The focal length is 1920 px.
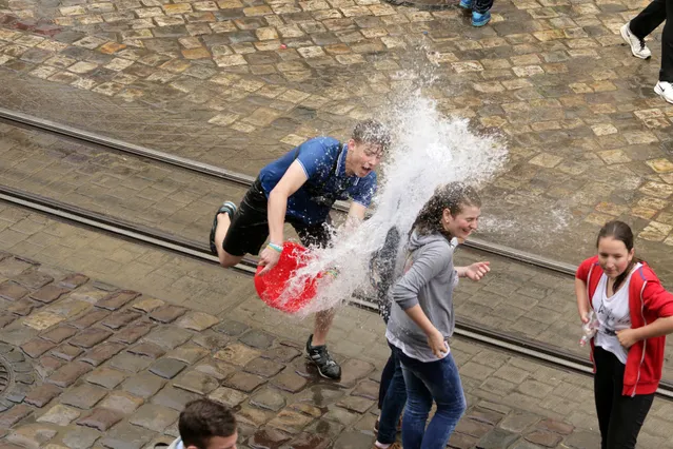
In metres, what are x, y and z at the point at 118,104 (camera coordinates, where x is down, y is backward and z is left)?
(-1.21, -19.35, 2.20)

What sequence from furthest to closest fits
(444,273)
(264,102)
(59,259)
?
(264,102) → (59,259) → (444,273)

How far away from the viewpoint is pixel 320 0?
76.8 feet

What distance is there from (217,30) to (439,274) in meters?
12.4

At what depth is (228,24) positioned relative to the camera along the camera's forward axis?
2243cm

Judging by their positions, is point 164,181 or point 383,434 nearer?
point 383,434

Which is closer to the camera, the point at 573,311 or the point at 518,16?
the point at 573,311

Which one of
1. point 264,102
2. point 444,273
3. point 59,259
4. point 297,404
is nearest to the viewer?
point 444,273

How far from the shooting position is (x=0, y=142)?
1801 cm

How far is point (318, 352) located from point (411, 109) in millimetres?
7595

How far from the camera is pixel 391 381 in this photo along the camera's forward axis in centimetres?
1154

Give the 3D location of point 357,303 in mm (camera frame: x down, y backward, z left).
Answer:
(587, -14336, -158)

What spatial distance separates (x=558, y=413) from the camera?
12.6 meters

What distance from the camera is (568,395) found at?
1288cm

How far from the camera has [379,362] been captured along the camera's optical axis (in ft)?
43.9

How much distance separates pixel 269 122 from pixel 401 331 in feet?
28.6

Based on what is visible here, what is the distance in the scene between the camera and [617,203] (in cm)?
1704

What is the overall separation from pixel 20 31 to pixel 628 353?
1293 cm

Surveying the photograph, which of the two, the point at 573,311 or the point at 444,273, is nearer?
the point at 444,273

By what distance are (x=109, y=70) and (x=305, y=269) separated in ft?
29.5

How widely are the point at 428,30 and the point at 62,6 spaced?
4.43 meters

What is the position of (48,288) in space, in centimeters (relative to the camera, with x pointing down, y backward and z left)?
(47, -1424, 214)

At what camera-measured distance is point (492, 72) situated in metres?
20.8
